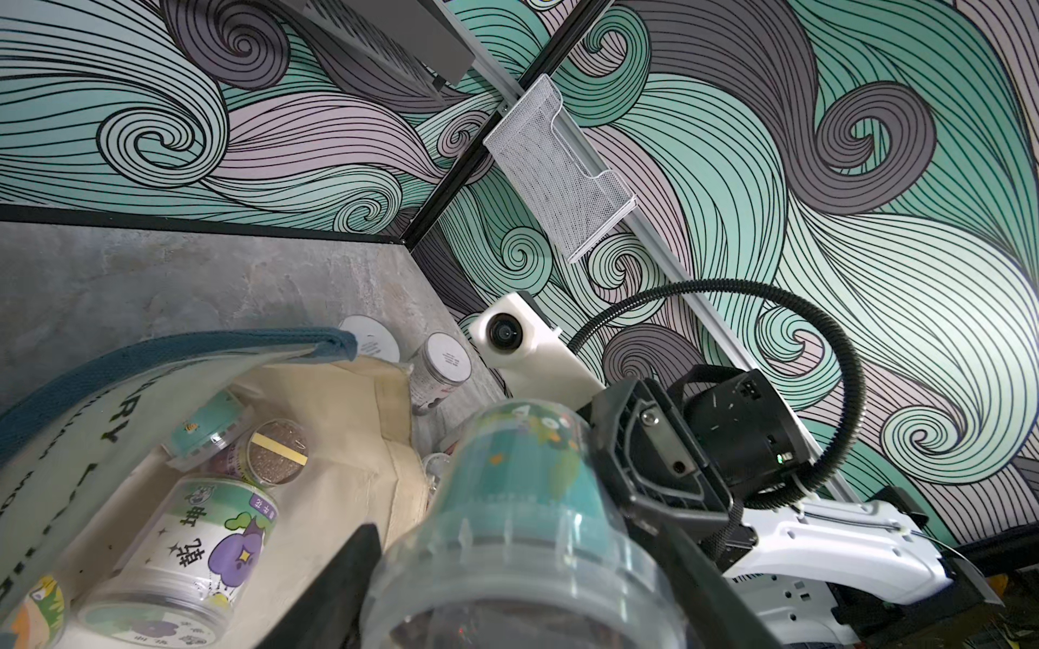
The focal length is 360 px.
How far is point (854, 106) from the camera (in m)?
0.522
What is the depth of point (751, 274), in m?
0.618
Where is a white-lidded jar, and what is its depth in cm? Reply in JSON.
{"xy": [441, 361], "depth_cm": 54.1}
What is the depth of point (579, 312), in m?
0.769
